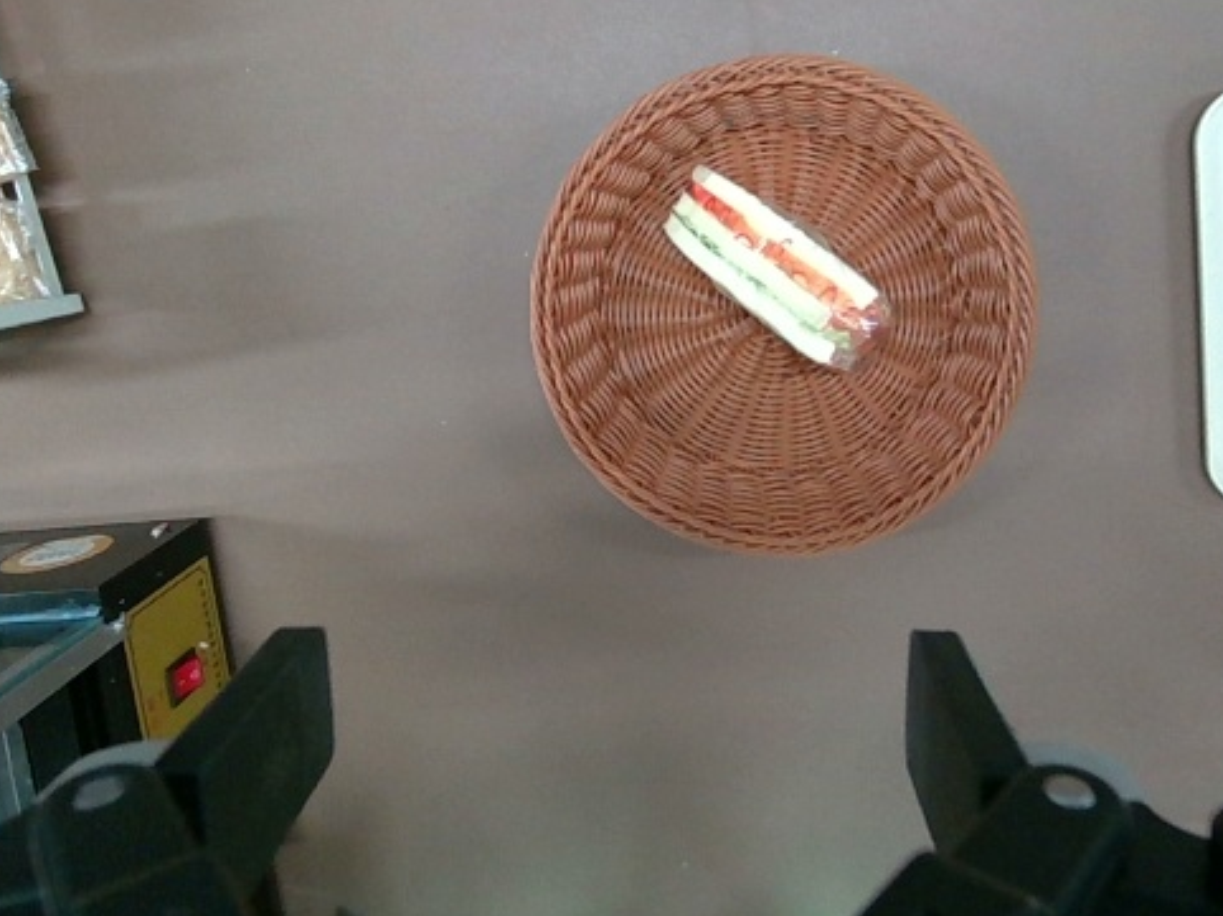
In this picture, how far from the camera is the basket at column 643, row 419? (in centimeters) 62.6
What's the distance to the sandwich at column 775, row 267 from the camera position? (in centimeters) 52.4
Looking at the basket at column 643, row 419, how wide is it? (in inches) 11.5
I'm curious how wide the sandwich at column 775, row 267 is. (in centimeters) 5.1
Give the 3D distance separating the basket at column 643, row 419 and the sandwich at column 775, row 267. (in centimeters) 15.6
